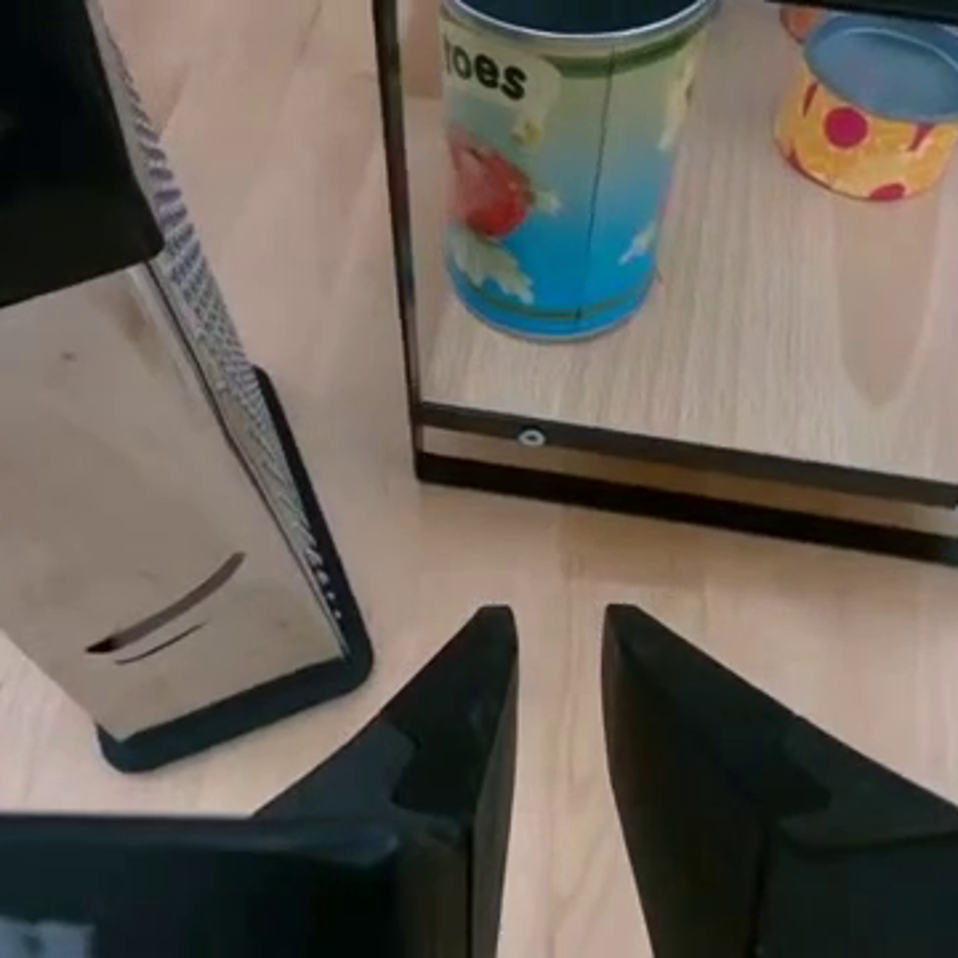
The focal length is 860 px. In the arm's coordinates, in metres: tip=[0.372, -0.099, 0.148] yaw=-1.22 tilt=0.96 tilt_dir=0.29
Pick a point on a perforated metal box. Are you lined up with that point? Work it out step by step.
Perforated metal box: at (14, 400)
Going straight down, the gripper lands at: (468, 874)
Offset right in the picture ~ -0.073 m
Offset up in the picture ~ 0.029 m
Picture right, in the arm's axes = (cos(yaw), sin(yaw)) = (cos(-1.22), sin(-1.22)) = (0.344, -0.939)
Picture up, in the arm's axes = (-sin(yaw), cos(yaw)) = (0.939, 0.344)
Move = offset right * picture right + offset up * picture up = -0.073 * (0.344, -0.939) + 0.029 * (0.939, 0.344) = (0.002, 0.079) m
Goal = tip + move = (0.372, -0.099) + (0.002, 0.079) = (0.374, -0.020) m
Distance to move = sqrt(0.002**2 + 0.079**2) = 0.079 m
Lined up (within 0.02 m)? 0.079 >= 0.02, so no
